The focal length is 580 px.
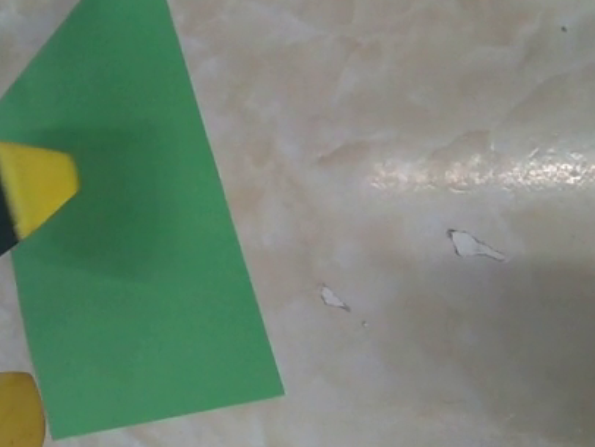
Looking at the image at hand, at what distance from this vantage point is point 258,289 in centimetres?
21.1

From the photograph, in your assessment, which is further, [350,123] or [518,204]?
[350,123]

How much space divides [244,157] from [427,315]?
0.285 feet

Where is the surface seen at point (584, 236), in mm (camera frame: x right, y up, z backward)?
(68, -3, -134)

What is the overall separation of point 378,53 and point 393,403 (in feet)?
0.34

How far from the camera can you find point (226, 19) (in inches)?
8.14

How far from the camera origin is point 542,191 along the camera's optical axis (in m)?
0.14

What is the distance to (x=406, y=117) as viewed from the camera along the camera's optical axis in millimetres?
162

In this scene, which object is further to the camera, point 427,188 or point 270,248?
point 270,248

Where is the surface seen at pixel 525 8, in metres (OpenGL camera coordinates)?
(0.056, 0.053, -0.136)

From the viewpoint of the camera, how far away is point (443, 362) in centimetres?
16.4

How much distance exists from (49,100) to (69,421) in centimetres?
17.2

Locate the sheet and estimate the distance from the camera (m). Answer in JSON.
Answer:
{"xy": [125, 251], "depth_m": 0.267}

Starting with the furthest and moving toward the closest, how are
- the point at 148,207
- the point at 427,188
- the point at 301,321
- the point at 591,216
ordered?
1. the point at 148,207
2. the point at 301,321
3. the point at 427,188
4. the point at 591,216

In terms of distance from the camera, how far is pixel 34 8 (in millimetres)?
303

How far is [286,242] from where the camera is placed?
0.654 feet

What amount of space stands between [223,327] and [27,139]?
0.18 m

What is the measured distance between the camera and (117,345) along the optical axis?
0.919 feet
